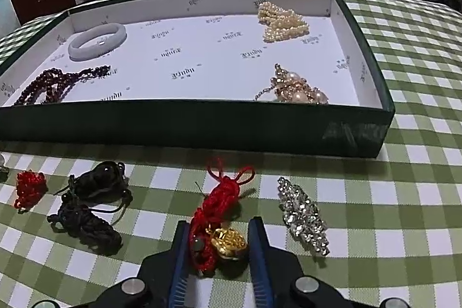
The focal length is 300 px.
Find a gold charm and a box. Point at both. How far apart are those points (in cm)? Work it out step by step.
Gold charm: at (229, 242), depth ≈ 12.0 cm
Box: at (194, 60), depth ≈ 23.8 cm
Gap across the image ≈ 11.8 cm
Depth gap = 23.8 - 12.0 = 11.8 cm
Straight-line distance = √(gap across the image² + depth gap²) = √(11.8² + 11.8²) = 16.7 cm
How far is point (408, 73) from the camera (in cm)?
20.4
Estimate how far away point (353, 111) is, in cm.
12.8
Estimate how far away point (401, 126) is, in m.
0.164
